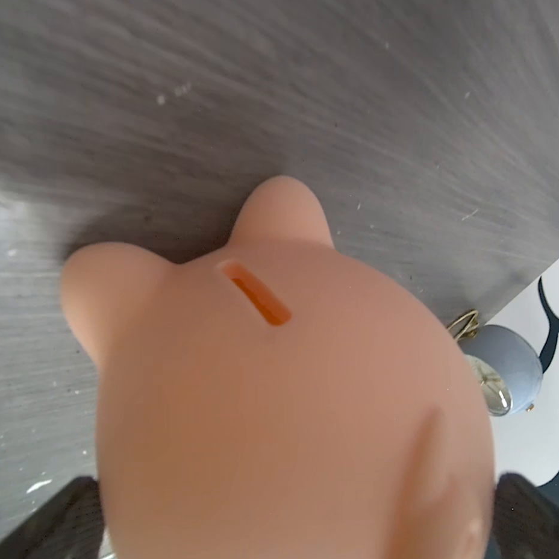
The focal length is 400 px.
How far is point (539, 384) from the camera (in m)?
0.42
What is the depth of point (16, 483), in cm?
18.7
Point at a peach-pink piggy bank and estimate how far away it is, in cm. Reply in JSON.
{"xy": [296, 473], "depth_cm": 7.4}
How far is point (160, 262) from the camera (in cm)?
11.2
